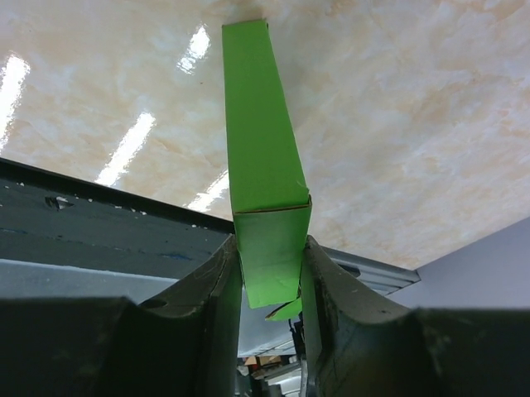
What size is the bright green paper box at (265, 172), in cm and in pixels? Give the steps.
Physical size ≈ 14.4 cm
Endpoints: (241, 23), (286, 301)
Apparent size = √((286 - 241)² + (301 - 23)²) = 282 px
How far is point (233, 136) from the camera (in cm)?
12.1
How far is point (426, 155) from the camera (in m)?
0.314
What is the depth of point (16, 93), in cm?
18.3
